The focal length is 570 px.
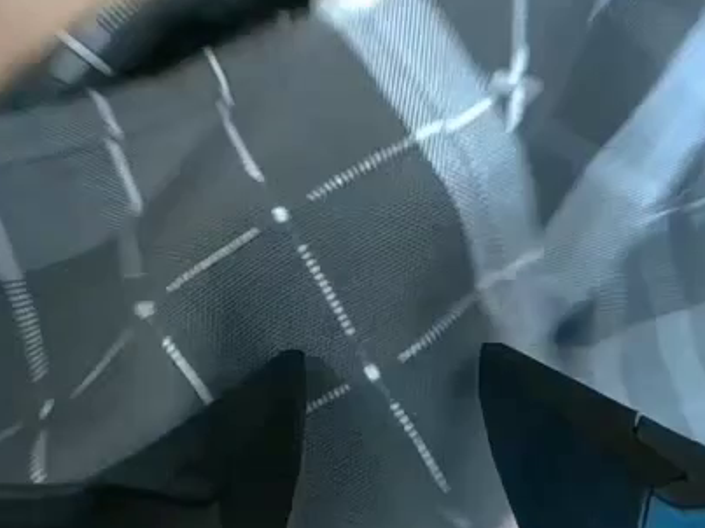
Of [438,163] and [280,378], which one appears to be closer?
[280,378]

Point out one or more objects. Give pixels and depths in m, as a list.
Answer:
- cloth [312, 250]: 0.114 m

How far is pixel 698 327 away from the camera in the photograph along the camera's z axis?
0.513 ft

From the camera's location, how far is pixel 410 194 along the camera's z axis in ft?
0.393

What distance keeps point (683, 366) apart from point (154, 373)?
136 mm

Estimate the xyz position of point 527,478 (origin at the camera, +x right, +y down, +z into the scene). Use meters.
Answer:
(0.027, 0.033, 0.085)

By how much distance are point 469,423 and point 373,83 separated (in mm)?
75

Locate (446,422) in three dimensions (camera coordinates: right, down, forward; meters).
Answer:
(0.020, 0.033, 0.118)

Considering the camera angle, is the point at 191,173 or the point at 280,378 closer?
the point at 280,378

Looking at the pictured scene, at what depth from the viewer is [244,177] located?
0.115 meters

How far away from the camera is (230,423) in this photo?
0.230ft

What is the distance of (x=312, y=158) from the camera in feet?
0.382

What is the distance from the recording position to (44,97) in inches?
4.72

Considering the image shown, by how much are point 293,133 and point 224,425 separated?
6.7cm

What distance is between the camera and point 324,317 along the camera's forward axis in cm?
11.4

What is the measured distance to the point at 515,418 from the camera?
8.9cm

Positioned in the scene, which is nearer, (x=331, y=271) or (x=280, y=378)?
(x=280, y=378)
